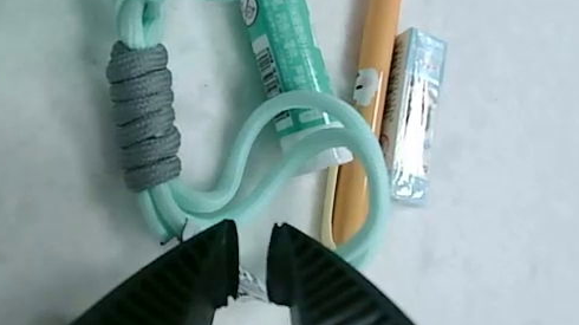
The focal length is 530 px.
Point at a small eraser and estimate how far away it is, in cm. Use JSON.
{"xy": [411, 115], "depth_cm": 17.3}
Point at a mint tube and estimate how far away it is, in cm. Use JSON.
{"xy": [288, 37], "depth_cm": 14.9}
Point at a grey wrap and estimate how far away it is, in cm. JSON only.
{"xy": [142, 115], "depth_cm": 12.7}
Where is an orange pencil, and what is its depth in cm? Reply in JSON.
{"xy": [376, 59], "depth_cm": 17.5}
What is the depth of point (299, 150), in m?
0.15
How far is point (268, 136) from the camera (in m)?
0.16
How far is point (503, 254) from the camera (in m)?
0.20
